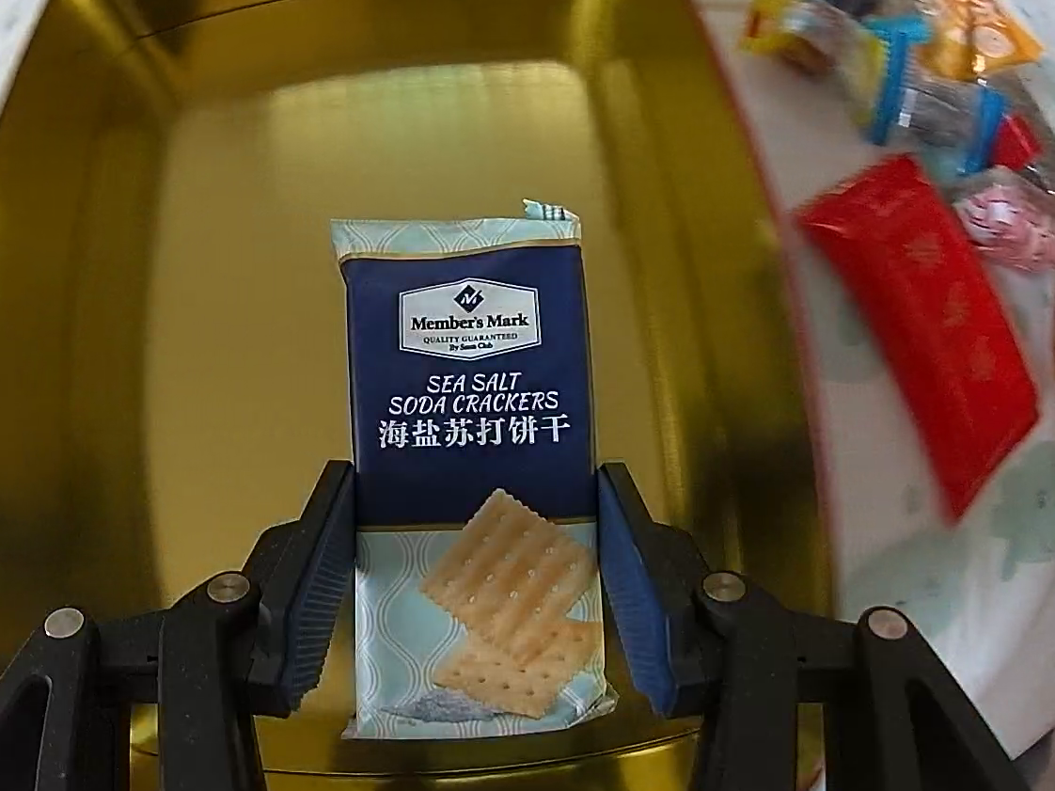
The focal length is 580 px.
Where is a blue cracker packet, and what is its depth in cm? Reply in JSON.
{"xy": [479, 592], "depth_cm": 10.4}
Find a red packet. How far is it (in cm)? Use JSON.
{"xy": [886, 230], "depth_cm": 13.7}
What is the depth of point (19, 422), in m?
0.111
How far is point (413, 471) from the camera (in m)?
0.110
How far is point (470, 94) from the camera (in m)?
0.160
